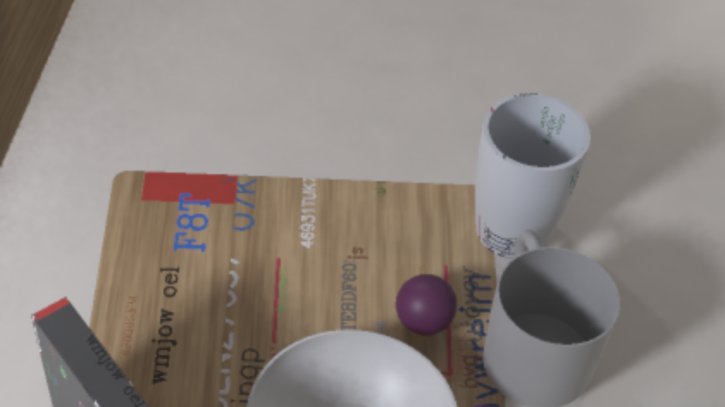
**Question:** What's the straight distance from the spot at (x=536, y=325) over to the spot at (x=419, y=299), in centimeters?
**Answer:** 9 centimeters

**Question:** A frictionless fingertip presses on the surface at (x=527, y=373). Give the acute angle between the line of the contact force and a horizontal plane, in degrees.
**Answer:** 2°

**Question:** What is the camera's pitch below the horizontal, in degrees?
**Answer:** 50°

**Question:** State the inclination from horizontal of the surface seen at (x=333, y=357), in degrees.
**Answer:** 52°

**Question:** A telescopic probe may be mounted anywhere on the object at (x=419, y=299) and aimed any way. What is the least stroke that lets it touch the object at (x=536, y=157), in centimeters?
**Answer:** 6 centimeters

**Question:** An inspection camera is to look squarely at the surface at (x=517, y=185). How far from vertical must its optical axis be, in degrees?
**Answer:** 89°

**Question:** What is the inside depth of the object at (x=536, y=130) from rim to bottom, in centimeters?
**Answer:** 10 centimeters

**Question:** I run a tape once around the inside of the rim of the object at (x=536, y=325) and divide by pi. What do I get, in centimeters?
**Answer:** 8 centimeters

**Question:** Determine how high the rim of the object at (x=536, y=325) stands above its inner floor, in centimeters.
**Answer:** 7 centimeters

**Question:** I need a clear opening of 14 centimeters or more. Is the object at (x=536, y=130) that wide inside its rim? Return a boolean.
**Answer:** False

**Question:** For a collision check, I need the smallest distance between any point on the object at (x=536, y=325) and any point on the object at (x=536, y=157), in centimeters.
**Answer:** 1 centimeter

